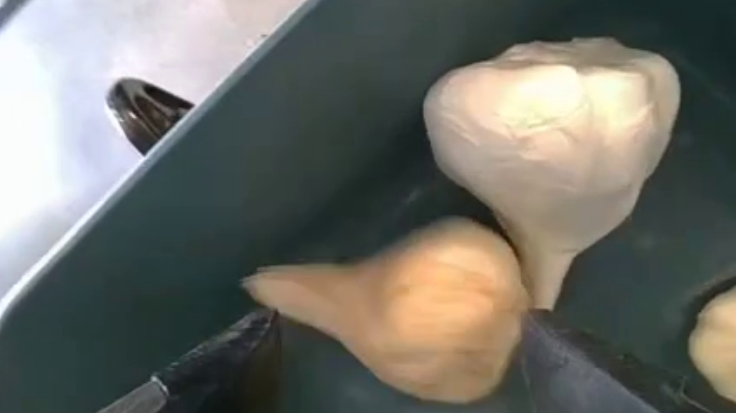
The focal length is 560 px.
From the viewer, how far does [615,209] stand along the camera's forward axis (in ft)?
0.40

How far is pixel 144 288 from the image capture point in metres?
0.14

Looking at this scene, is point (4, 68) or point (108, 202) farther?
point (4, 68)

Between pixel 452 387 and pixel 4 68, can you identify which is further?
pixel 4 68

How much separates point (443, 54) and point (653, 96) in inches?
1.85

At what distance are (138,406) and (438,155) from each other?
3.28 inches

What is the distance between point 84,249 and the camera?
0.410ft

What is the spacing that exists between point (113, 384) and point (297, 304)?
56mm

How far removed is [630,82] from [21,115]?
0.25m

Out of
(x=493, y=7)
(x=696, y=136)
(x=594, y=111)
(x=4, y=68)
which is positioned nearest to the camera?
(x=594, y=111)

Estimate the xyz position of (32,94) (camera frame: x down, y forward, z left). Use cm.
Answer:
(-5.0, 24.8, 14.9)

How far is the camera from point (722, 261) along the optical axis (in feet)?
0.48

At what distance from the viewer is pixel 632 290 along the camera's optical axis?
15.1cm

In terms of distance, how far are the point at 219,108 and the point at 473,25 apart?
0.06 m

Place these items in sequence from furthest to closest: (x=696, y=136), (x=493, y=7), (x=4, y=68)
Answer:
(x=4, y=68)
(x=696, y=136)
(x=493, y=7)

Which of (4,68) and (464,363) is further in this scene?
(4,68)

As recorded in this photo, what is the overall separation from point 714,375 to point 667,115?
0.220 feet

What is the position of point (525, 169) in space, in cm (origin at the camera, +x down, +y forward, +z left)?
(-0.8, 11.7, -3.2)

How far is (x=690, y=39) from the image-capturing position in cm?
15.1

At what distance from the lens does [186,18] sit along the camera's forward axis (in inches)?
8.81

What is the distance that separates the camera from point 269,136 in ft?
0.42

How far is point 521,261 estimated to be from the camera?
0.13m

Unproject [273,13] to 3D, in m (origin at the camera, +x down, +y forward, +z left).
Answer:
(-0.070, 0.209, 0.035)
